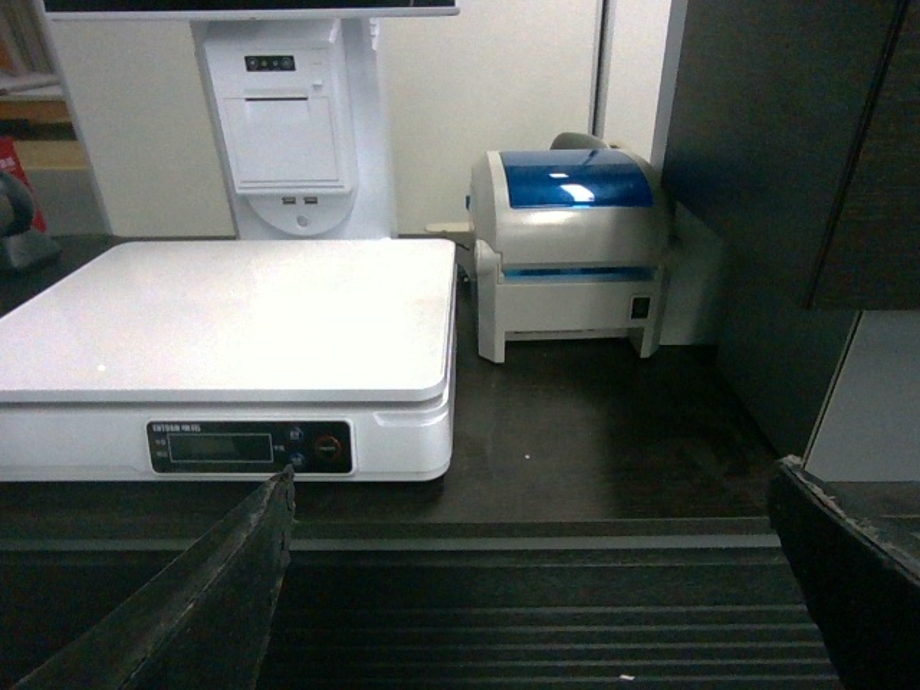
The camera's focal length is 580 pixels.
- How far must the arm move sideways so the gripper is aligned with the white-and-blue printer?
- right: 7.3 centimetres
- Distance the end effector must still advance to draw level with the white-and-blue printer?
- approx. 40.4 centimetres
